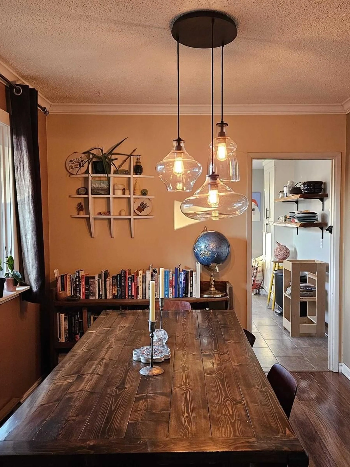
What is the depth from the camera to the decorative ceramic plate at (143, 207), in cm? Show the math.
Edge pixels: (133, 207), (152, 207)
Actual size across the line of sight ≈ 17.3 cm
Size in the image = 152 − 133 = 19 px
Focal length ≈ 360 px
Distance = focal length × actual size ÷ size in the image = 360 × 17.3 ÷ 19 = 327.8 cm
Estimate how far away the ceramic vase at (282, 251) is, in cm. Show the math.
Edge pixels: (279, 242), (279, 261)
Actual size across the line of sight ≈ 28.1 cm
Size in the image = 261 − 242 = 19 px
Distance = focal length × actual size ÷ size in the image = 360 × 28.1 ÷ 19 = 532.4 cm
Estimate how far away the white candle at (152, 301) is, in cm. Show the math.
Edge pixels: (152, 280), (151, 322)
Actual size across the line of sight ≈ 18.5 cm
Size in the image = √((152 − 151)² + (322 − 280)²) = 42 px
Distance = focal length × actual size ÷ size in the image = 360 × 18.5 ÷ 42 = 158.6 cm
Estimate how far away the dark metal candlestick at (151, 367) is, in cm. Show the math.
Edge pixels: (155, 321), (144, 376)
Actual size across the line of sight ≈ 24.9 cm
Size in the image = √((155 − 144)² + (376 − 321)²) = 56 px
Distance = focal length × actual size ÷ size in the image = 360 × 24.9 ÷ 56 = 160.1 cm
